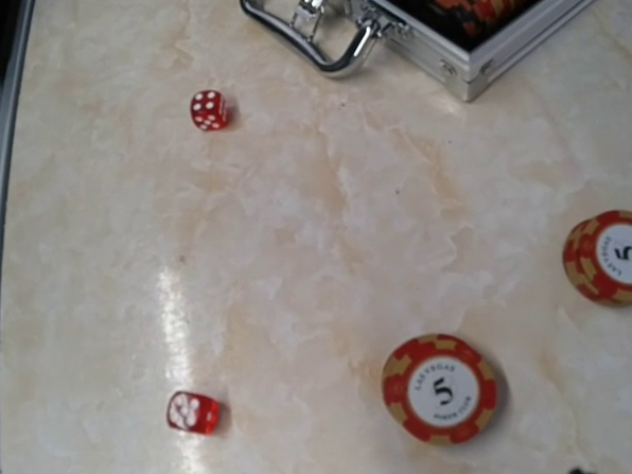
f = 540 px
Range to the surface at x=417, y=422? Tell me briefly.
Around 19.3 centimetres.
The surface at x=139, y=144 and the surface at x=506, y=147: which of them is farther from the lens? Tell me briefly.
The surface at x=139, y=144, it's more distant.
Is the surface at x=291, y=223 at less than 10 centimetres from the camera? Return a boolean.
false
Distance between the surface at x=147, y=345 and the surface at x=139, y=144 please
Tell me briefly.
They're about 11.5 centimetres apart.
